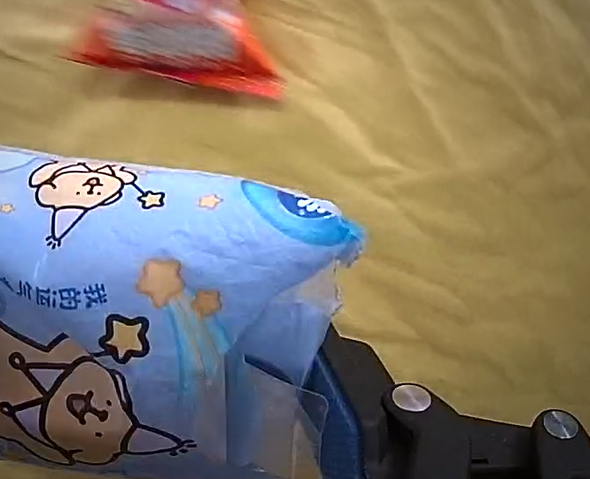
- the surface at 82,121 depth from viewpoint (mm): 224
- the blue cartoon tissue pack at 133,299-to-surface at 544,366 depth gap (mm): 147
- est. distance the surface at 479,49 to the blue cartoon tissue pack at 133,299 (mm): 190
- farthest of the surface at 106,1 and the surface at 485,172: surface at 485,172
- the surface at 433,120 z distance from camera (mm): 223
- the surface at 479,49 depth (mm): 219
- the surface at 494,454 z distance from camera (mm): 83
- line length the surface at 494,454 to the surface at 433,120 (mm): 164
